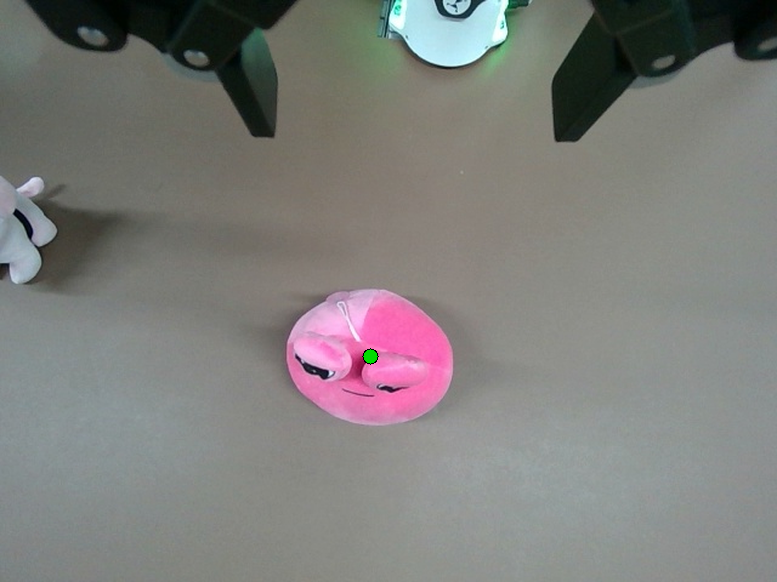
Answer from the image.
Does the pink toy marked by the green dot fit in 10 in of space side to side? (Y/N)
Y.
